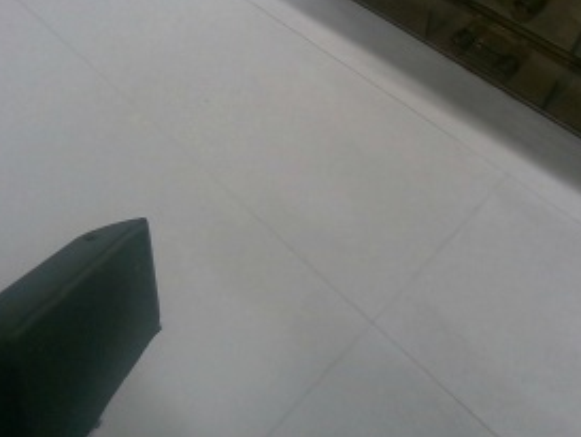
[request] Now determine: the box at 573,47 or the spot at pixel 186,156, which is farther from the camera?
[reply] The spot at pixel 186,156
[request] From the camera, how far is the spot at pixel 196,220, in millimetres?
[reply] 209 mm
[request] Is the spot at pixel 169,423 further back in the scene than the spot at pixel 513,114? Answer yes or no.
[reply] No
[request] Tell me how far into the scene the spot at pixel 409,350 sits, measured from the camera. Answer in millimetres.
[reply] 172 mm
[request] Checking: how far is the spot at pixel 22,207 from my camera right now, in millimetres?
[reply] 222 mm
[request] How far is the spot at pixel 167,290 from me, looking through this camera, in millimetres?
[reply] 195 mm
